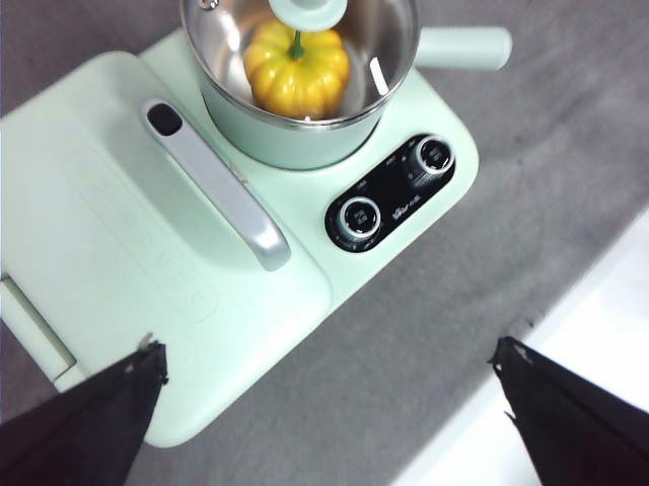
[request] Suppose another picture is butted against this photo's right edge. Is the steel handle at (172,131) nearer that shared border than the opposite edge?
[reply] No.
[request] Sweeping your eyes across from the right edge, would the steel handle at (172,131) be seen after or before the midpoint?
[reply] After.
